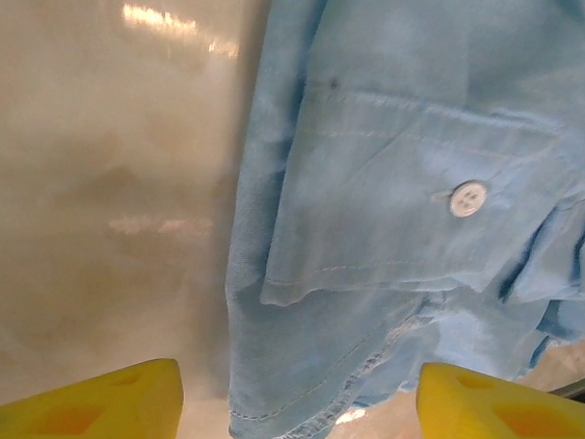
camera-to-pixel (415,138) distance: 102 millimetres.
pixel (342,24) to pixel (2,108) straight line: 67 millimetres.
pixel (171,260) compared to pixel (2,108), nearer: Pixel (2,108).
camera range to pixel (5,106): 75 millimetres.
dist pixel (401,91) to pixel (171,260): 70 millimetres.
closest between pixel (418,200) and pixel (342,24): Pixel (342,24).
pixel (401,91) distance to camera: 94 millimetres.
